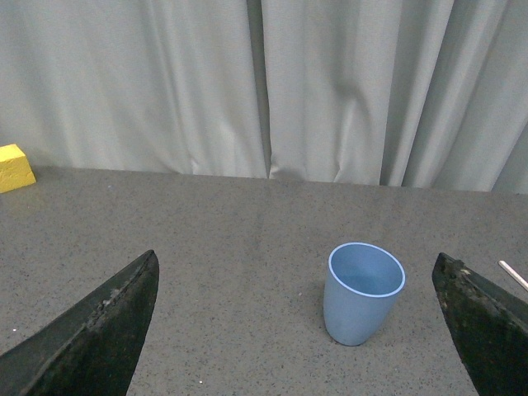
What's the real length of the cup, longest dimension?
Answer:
It measures roughly 0.116 m.
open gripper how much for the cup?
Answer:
0.072 m wide.
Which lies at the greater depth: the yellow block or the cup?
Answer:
The more distant is the yellow block.
